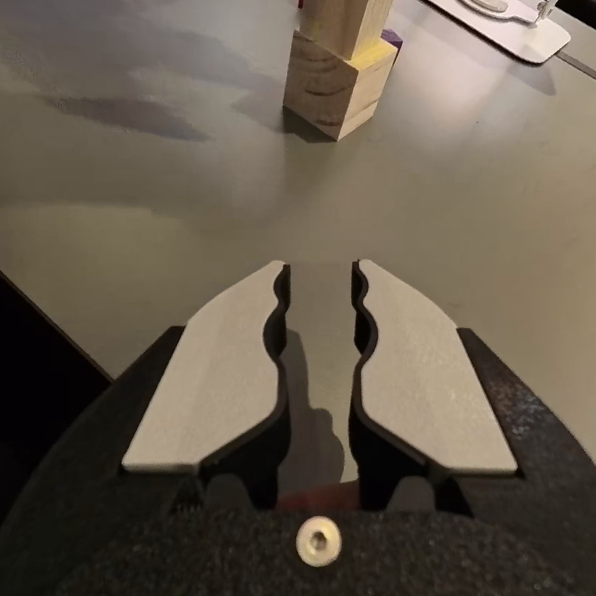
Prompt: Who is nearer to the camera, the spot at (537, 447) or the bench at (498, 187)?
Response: The spot at (537, 447).

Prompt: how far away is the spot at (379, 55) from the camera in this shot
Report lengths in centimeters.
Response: 22.3 centimeters.

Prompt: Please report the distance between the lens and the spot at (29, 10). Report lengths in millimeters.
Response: 260 millimeters.

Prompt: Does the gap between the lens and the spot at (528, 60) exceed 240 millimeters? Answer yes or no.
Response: Yes.

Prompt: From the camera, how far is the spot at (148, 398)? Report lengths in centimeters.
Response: 7.7 centimeters.

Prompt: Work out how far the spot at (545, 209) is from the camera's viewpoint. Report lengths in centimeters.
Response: 26.0 centimeters.

